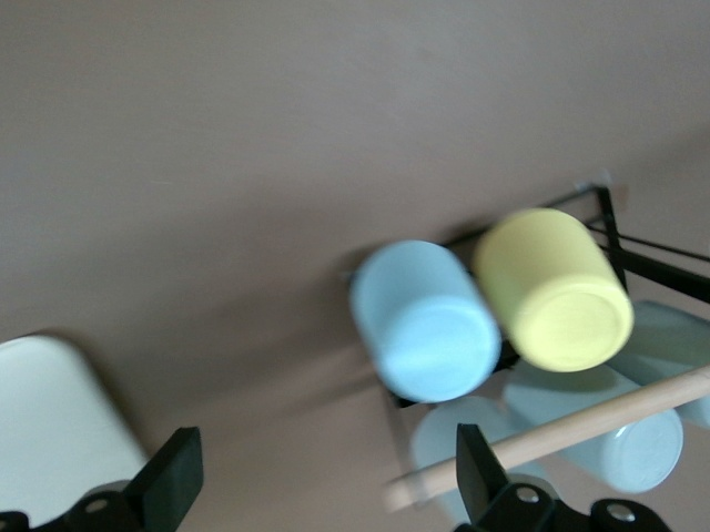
If the yellow cup near [554, 288] drifted to the left in the image and the light blue cup near [424, 321] didn't move, would the two get closer horizontally?
Answer: yes
If the yellow cup near [554, 288] were turned to face away from the light blue cup near [424, 321], which way would it face in the image, left or right?
Answer: right
From the camera's own point of view, is the rack near [605, 216] toward its left or right?
Answer: right
Turning the photo upside down by flipping it top to bottom, on which side would the rack near [605, 216] appear, left or right?
Answer: right
